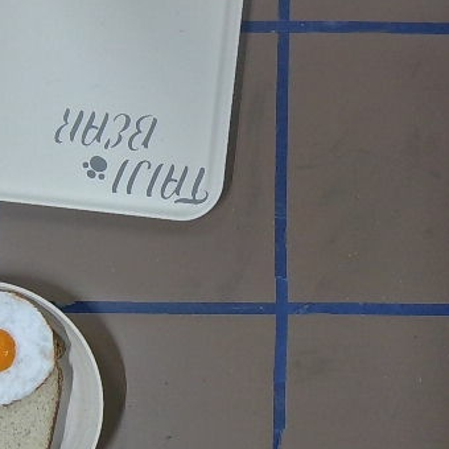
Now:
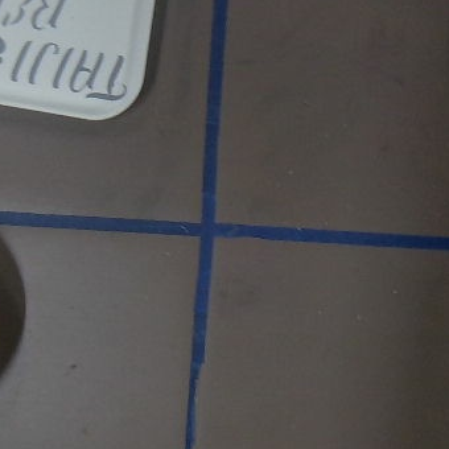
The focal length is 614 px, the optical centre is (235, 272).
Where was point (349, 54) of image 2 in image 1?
[392, 156]
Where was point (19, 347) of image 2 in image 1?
[119, 422]
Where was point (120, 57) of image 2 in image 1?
[202, 168]
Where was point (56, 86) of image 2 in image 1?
[149, 195]
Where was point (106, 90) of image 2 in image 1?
[191, 196]
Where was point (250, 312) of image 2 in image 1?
[322, 379]
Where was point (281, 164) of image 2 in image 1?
[342, 249]
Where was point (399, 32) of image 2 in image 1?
[432, 136]
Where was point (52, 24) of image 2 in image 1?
[144, 145]
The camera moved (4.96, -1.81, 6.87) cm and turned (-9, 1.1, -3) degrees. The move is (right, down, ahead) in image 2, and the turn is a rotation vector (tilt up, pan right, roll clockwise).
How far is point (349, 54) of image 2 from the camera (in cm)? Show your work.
Same point in image 1: (392, 156)
Lens distortion: small
Corrected for the turn = (392, 156) rotated by (9, -1.1, 3) degrees = (395, 62)
Parallax in x = 395 - 349 = 46 px
Pixels from centre = 395 - 235 = 160 px
Depth = (focal length * move right - pixels from centre * move ahead) / parallax = (614 * 4.96 - 160 * 6.87) / 46 = (3045.44 - 1099.2) / 46 = 1946.24 / 46 = 42.3 cm
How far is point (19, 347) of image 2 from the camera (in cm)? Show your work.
Same point in image 1: (119, 422)
Lens distortion: small
Corrected for the turn = (119, 422) rotated by (9, -1.1, 3) degrees = (105, 317)
Parallax in x = 105 - 19 = 86 px
Pixels from centre = 105 - 235 = -130 px
Depth = (focal length * move right - pixels from centre * move ahead) / parallax = (614 * 4.96 - (-130) * 6.87) / 86 = (3045.44 - (-893.1)) / 86 = 3938.54 / 86 = 45.8 cm
